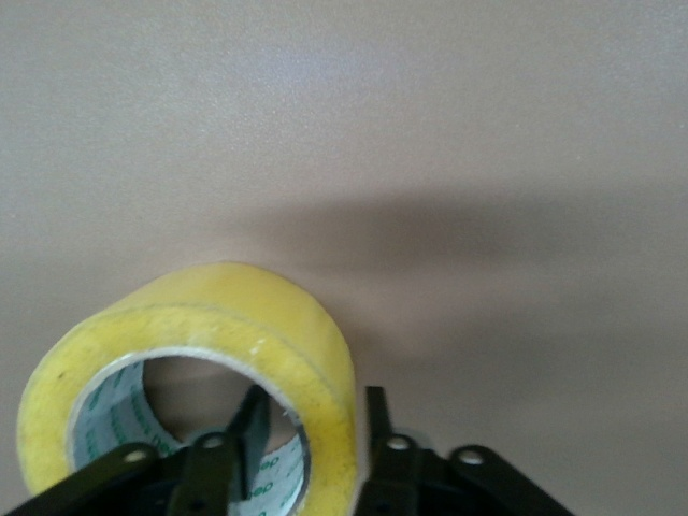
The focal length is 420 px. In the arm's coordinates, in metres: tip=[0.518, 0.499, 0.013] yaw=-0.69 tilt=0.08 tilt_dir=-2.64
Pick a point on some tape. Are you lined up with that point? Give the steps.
Tape: pixel (238, 316)
Where the gripper would land: (319, 411)
Error right in the picture ≈ -0.020 m
Error up in the picture ≈ 0.050 m
Picture right, in the arm's axes = (cos(yaw), sin(yaw)) = (cos(-0.69), sin(-0.69)) = (0.771, -0.637)
Picture up, in the arm's axes = (-sin(yaw), cos(yaw)) = (0.637, 0.771)
Move = error right × picture right + error up × picture up = -0.020 × (0.771, -0.637) + 0.050 × (0.637, 0.771) = (0.016, 0.051) m
New position = tip + move = (0.518, 0.499) + (0.016, 0.051) = (0.534, 0.550) m
Length of the move = √(0.016² + 0.051²) = 0.053 m
Lined up (within 0.02 m)? 0.053 ≥ 0.02, so no
